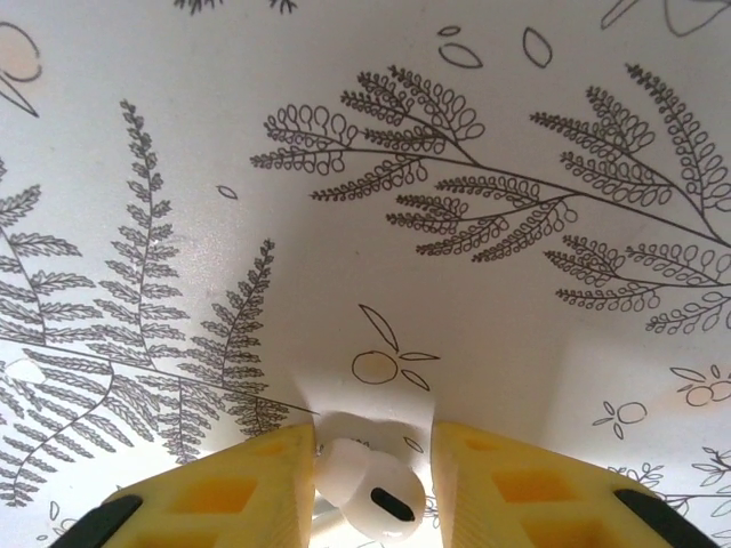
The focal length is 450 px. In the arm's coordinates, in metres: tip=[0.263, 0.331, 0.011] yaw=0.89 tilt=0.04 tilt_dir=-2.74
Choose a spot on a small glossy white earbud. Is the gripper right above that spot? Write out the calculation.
Small glossy white earbud: pixel (366, 489)
Going straight down, the gripper lands at: (374, 443)
Error right in the picture ≈ -0.002 m
Error up in the picture ≈ -0.003 m
Picture right, in the arm's axes = (cos(yaw), sin(yaw)) = (cos(0.89), sin(0.89)) = (0.629, 0.777)
Picture up, in the arm's axes = (-sin(yaw), cos(yaw)) = (-0.777, 0.629)
Move = error right * picture right + error up * picture up = -0.002 * (0.629, 0.777) + (-0.003) * (-0.777, 0.629) = (0.001, -0.003) m
New position = tip + move = (0.263, 0.331) + (0.001, -0.003) = (0.264, 0.328) m
Distance to move = sqrt(0.001^2 + (-0.003)^2) = 0.003 m
Lined up (within 0.02 m)? 0.003 < 0.02, so yes
